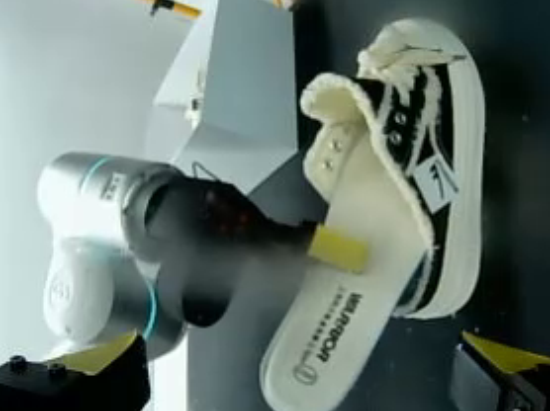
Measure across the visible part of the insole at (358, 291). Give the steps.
Physical span ~ 6.6 cm
Edge pixels: (306, 270), (394, 306)
Span in pixels = sqrt((394 - 306)**2 + (306 - 270)**2) = 95 px
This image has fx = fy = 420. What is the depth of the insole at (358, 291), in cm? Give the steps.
Depth = focal length * physical span / span in pixels = 420 * 6.6 / 95 = 29.2 cm
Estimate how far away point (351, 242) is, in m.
0.277
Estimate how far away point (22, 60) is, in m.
1.523
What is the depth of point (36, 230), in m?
1.388
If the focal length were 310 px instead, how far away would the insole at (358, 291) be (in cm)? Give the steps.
Depth = focal length * physical span / span in pixels = 310 * 6.6 / 95 = 21.5 cm
